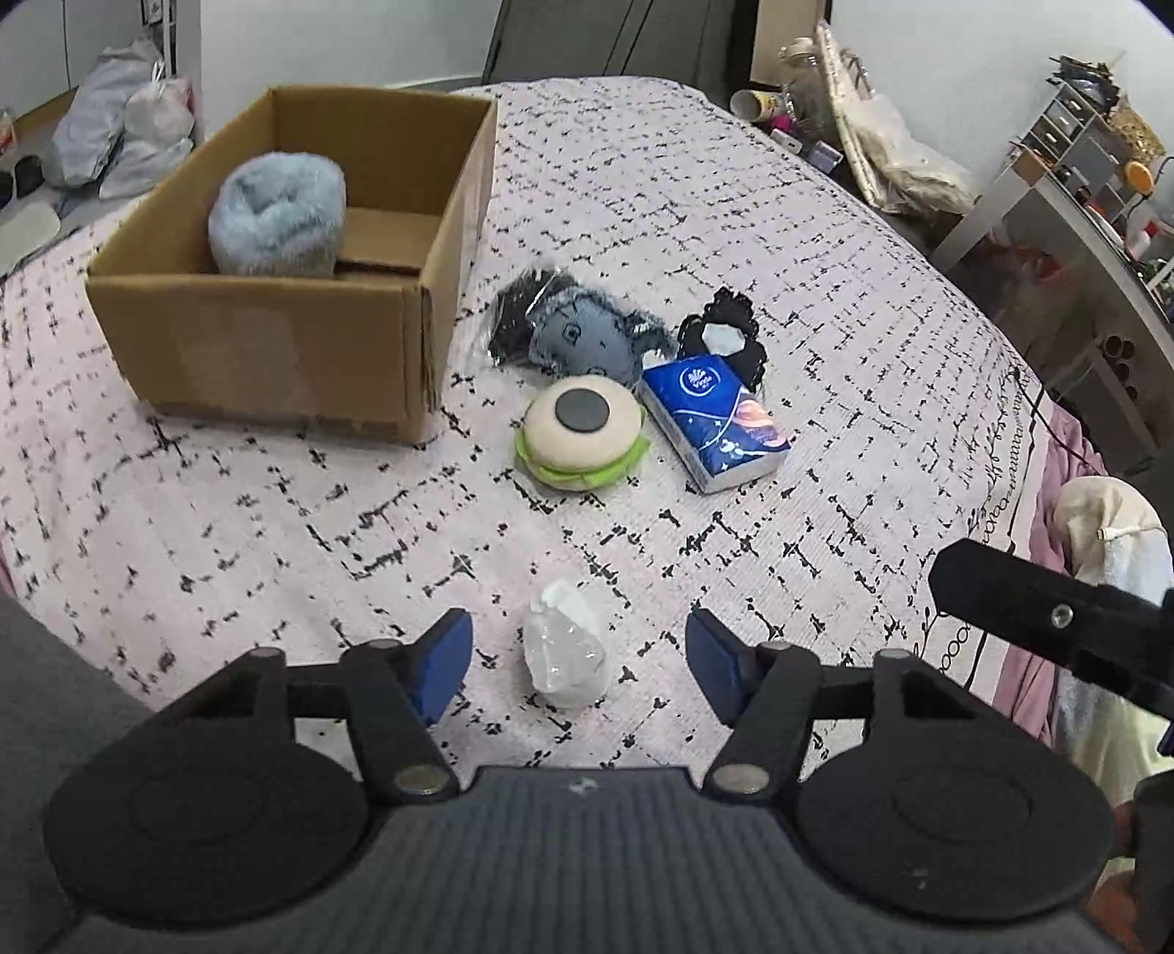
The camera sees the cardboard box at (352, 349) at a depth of 18.2 centimeters.
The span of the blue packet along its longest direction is 7.3 centimeters.
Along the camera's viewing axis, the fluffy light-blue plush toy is 21.7 centimeters out.
